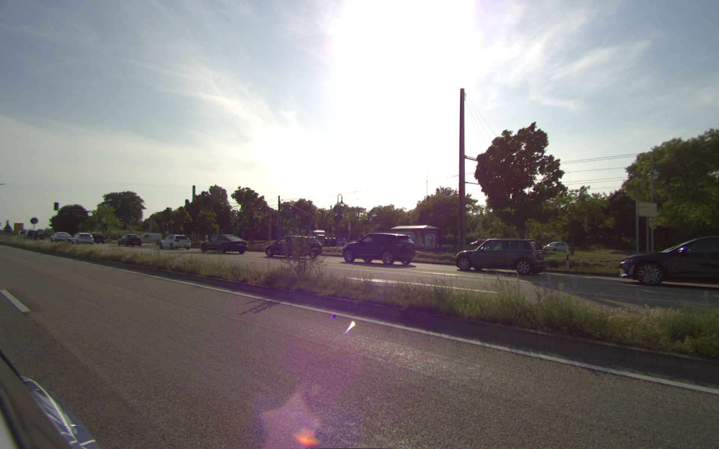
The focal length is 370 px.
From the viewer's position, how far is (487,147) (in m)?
19.7

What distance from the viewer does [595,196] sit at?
3948cm

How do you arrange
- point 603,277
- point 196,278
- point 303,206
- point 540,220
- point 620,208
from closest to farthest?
point 196,278 → point 603,277 → point 540,220 → point 620,208 → point 303,206

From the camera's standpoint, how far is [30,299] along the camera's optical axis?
813 centimetres

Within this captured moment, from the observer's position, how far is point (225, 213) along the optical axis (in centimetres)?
5335

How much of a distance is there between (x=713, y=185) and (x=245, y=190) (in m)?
39.2

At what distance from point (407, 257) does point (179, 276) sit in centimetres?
1100

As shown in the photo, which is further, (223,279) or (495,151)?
(495,151)

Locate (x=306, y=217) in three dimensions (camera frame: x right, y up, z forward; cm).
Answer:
(-912, 97, 7148)

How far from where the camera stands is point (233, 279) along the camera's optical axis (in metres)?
9.94

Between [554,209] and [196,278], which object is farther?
[554,209]

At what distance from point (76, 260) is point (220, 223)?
34649 millimetres

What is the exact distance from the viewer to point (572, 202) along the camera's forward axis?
38595mm

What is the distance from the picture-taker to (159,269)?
499 inches

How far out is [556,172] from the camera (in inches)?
713

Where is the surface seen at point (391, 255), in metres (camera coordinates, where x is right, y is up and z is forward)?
(1.89, -1.59, 18.84)

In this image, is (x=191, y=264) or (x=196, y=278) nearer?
(x=196, y=278)

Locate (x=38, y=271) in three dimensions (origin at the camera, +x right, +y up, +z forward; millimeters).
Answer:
(-12053, -1774, 14260)

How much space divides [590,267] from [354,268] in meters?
10.1

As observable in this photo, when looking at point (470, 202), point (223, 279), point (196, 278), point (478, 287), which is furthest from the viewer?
point (470, 202)

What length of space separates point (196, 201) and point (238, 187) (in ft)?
95.6

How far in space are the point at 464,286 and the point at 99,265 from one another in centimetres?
1521

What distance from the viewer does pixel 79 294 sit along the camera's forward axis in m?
8.87
